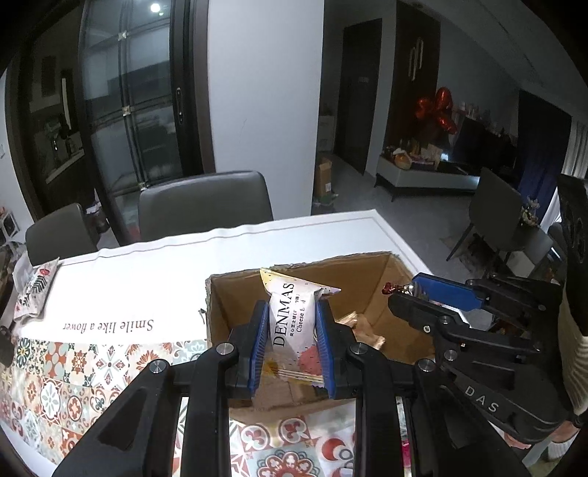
Question: What's the range from the camera to the snack bag at (294,327)?
Answer: Depth: 0.115 metres.

Question: Tell me the depth offset from pixel (401,332) to pixel (205,95).
Answer: 0.618 metres farther.

Question: Estimate the extra distance from the camera to pixel (412,168) compared with pixel (284,60).
Answer: My estimate is 1.124 metres.

Question: Need depth of pixel (312,217) from the camera.
Answer: About 0.602 metres.

Question: closer one? pixel (351,98) / pixel (409,225)
Answer: It looks like pixel (409,225) is nearer.

Question: How far is it from pixel (205,95) over to the snack bag at (294,327)?
Answer: Looks like 1.207 metres.

